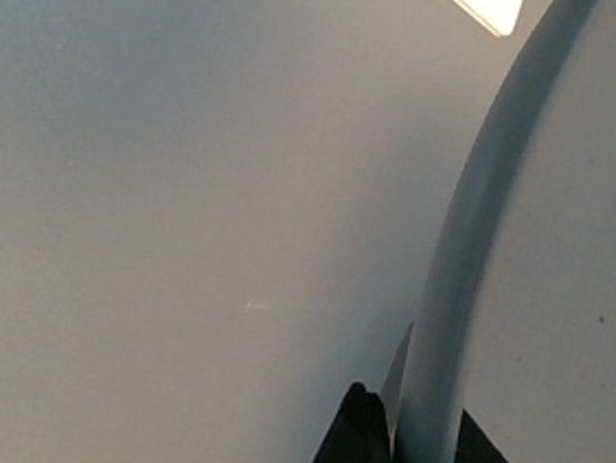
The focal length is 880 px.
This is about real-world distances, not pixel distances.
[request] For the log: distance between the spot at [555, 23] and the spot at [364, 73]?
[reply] 412 millimeters
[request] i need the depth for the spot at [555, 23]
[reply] 89 millimeters
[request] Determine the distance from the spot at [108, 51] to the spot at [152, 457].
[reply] 187 millimeters
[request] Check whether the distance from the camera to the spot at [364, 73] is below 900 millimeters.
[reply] Yes
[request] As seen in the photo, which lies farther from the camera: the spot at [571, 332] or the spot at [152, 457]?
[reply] The spot at [152, 457]
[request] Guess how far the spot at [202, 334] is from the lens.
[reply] 415 millimeters
